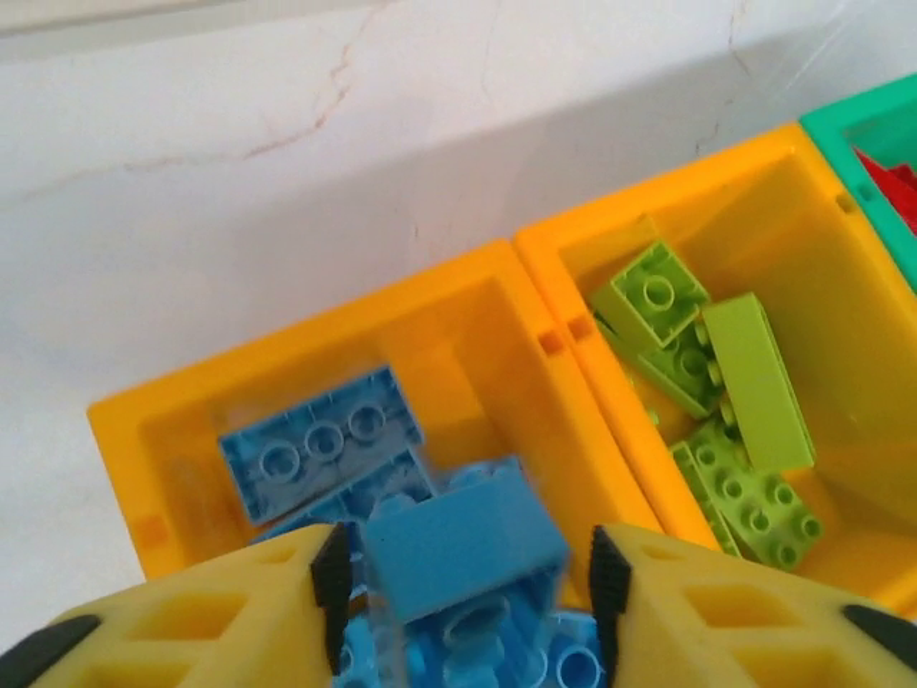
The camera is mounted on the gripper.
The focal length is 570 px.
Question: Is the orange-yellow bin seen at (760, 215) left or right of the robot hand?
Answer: right

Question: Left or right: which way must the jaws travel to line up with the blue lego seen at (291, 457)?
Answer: left

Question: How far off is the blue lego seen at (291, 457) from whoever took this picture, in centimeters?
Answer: 18.9

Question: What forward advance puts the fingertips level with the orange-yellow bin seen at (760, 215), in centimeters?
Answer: 14.7

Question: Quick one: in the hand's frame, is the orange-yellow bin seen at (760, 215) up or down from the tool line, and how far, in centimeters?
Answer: up 2.3

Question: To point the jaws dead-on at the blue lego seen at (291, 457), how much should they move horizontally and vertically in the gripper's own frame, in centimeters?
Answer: left 5.8, then down 4.5

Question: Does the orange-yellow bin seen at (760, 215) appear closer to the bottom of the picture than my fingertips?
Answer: no

